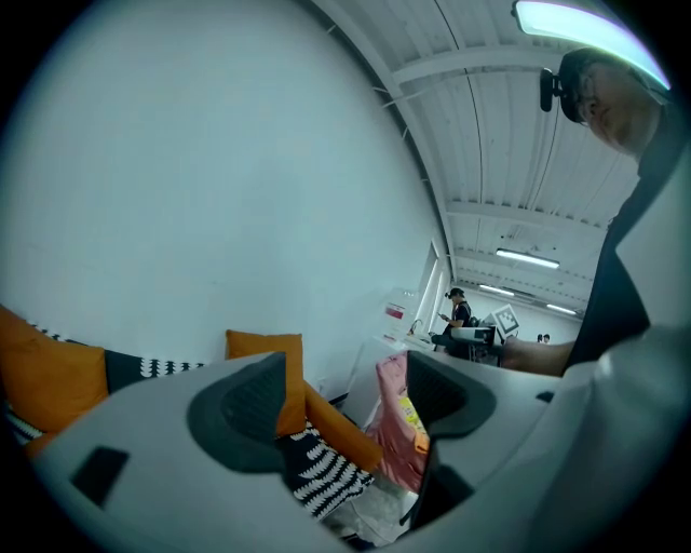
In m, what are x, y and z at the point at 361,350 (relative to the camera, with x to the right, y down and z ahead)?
(0.142, 0.709, 1.456)

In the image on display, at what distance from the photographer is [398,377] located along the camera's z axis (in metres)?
0.862

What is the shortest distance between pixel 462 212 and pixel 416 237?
0.936 m

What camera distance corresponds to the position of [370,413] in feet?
3.669

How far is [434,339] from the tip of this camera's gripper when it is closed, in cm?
36.7

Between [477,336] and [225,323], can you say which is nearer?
[477,336]

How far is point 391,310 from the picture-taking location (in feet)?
4.361

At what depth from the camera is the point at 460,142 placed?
116.1 cm

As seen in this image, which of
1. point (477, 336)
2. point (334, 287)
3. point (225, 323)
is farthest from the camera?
point (334, 287)

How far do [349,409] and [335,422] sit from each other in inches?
34.60

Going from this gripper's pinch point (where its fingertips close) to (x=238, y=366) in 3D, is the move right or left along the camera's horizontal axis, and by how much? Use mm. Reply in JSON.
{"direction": "left", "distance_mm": 56}

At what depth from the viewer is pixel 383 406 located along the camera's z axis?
0.644 metres

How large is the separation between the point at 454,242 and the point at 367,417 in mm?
3808

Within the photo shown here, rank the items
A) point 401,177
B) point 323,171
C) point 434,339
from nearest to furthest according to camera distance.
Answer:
point 434,339, point 323,171, point 401,177

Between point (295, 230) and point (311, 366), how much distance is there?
87.4cm

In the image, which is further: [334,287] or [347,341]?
[347,341]

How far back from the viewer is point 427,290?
129.60 inches

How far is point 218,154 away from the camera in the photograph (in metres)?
0.416

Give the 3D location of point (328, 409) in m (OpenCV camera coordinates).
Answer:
(-0.085, 0.659, 0.664)

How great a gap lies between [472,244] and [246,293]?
164.77 inches

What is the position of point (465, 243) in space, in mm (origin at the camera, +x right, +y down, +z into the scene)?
(2736, -734, 3202)

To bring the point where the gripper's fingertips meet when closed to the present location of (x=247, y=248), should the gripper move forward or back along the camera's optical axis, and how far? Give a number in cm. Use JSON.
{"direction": "forward", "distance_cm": 48.5}

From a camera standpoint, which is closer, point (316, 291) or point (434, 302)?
point (316, 291)

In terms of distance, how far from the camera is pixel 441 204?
2010 millimetres

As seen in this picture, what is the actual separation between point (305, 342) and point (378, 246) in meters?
0.897

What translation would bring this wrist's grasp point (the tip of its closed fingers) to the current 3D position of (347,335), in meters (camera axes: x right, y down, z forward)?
(0.000, 0.415, 1.120)

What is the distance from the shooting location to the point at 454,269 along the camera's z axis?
4.566 meters
